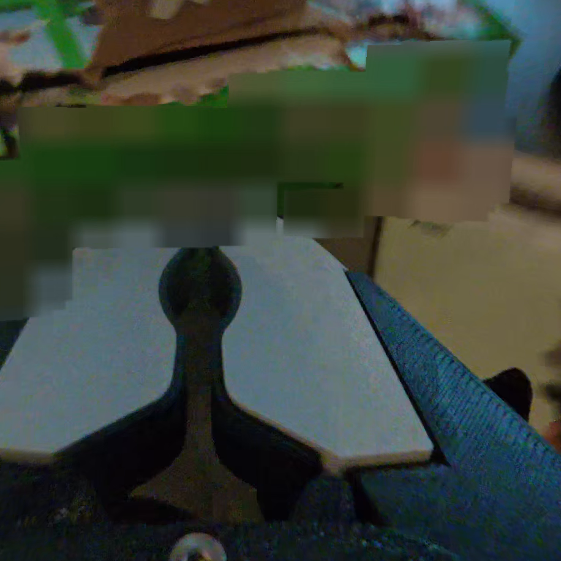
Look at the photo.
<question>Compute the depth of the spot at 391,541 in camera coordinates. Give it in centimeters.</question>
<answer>5.7 cm</answer>
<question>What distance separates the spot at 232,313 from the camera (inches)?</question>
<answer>3.8 in</answer>
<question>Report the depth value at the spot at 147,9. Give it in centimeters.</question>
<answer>9.3 cm</answer>
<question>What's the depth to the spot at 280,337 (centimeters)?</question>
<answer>8.3 cm</answer>
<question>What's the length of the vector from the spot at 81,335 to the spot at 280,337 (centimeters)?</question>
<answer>3.2 cm</answer>
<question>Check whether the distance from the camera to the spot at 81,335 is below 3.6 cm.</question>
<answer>no</answer>
